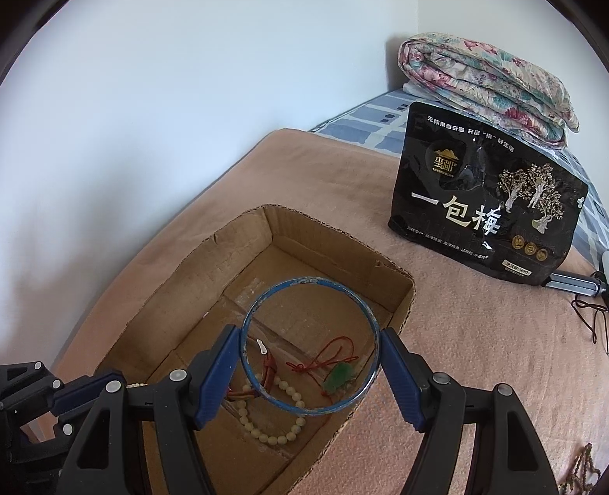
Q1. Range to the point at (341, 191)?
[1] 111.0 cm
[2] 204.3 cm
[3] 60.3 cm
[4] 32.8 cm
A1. [4]

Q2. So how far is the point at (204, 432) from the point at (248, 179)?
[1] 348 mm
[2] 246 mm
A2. [1]

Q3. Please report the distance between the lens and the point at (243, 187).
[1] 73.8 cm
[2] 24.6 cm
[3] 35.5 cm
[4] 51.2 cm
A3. [3]

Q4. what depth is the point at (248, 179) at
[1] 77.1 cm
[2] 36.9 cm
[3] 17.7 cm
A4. [2]

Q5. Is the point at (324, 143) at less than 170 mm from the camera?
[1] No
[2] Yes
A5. [1]

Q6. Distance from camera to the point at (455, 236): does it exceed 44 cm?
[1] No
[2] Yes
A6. [1]

